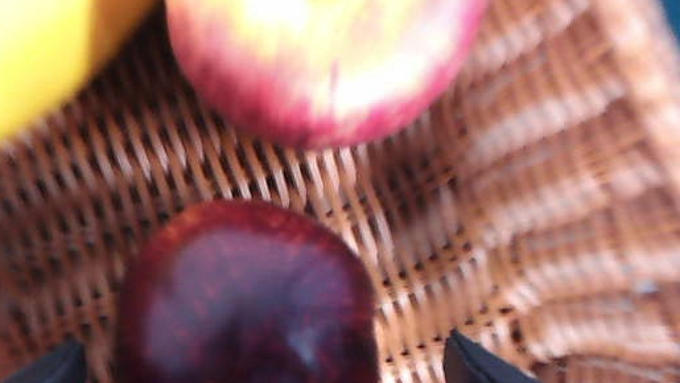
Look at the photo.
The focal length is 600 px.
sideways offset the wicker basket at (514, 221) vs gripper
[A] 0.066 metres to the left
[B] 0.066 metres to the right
[B] 0.066 metres to the right
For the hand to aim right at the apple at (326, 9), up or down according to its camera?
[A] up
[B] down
[A] up
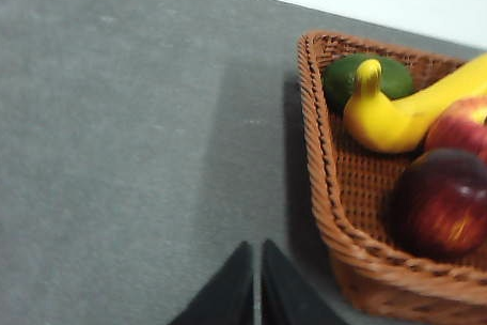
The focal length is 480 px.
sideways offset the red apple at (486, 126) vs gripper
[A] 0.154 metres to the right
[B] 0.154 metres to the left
[A] 0.154 metres to the right
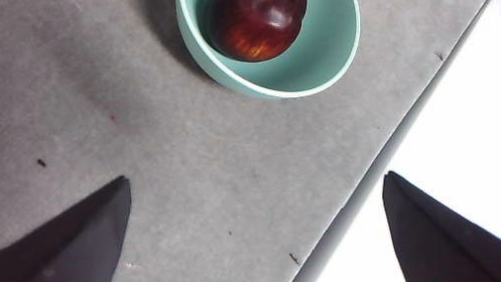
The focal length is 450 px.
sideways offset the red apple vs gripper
0.002 metres to the left
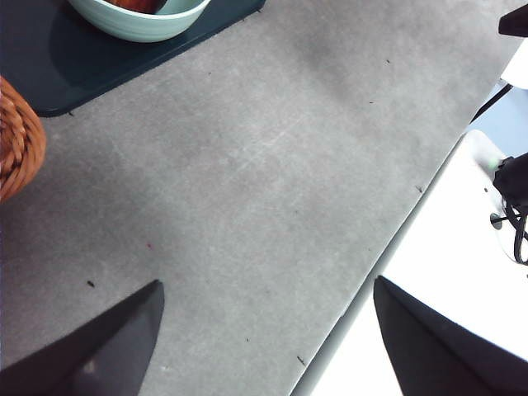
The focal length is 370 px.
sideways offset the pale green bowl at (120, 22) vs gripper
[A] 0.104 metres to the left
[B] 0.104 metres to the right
[A] 0.104 metres to the left
